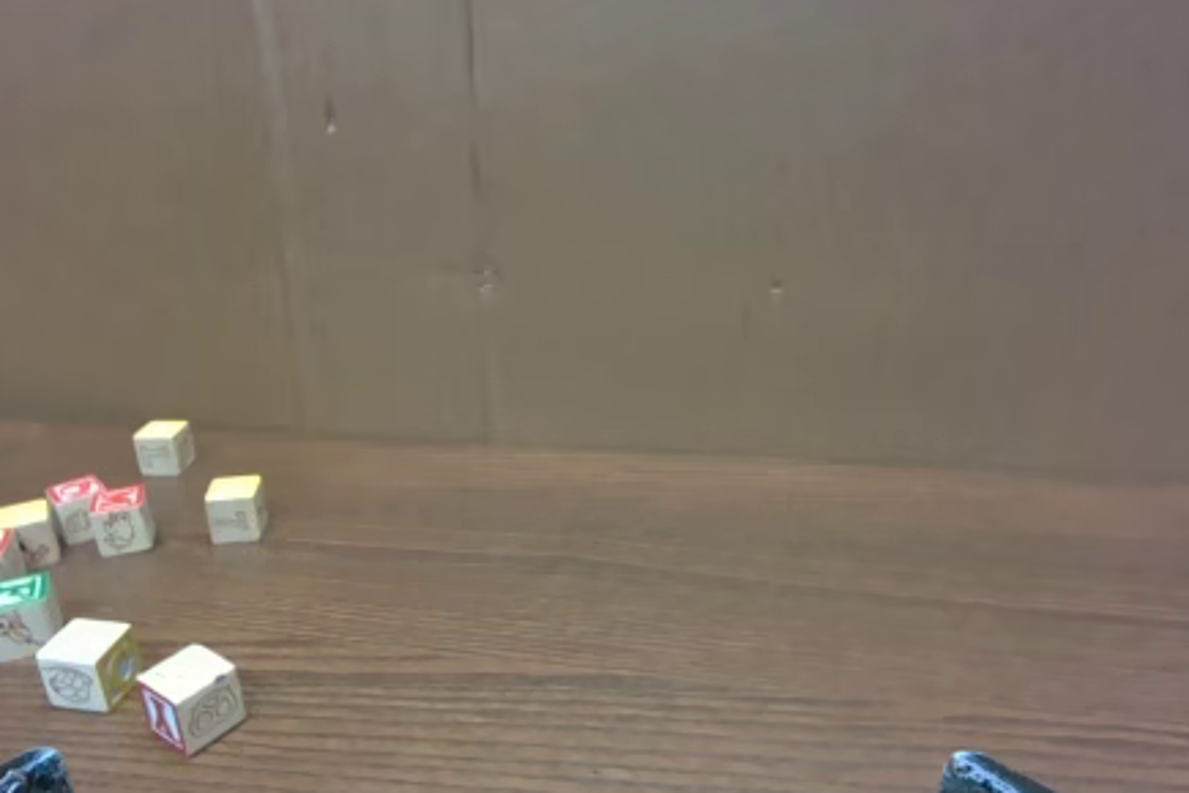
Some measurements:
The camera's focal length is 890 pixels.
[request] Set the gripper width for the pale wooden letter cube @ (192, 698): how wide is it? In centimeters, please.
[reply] Roughly 4.2 cm.
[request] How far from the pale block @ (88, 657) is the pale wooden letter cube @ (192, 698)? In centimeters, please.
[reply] Looks like 6.1 cm.
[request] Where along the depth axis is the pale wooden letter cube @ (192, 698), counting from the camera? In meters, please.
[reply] The pale wooden letter cube @ (192, 698) sits about 0.362 m away.
